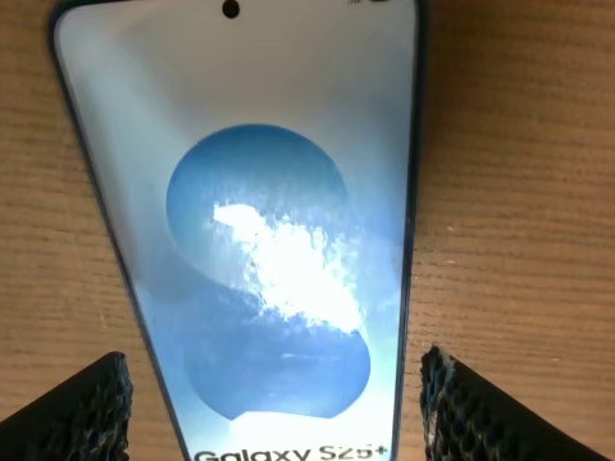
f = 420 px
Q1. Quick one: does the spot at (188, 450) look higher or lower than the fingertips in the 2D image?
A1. Lower.

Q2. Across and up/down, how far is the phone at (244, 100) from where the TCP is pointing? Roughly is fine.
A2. Left by 1 cm and up by 6 cm.

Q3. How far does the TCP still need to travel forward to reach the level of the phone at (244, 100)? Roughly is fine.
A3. ~2 cm.

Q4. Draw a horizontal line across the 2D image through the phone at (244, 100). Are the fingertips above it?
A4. No.

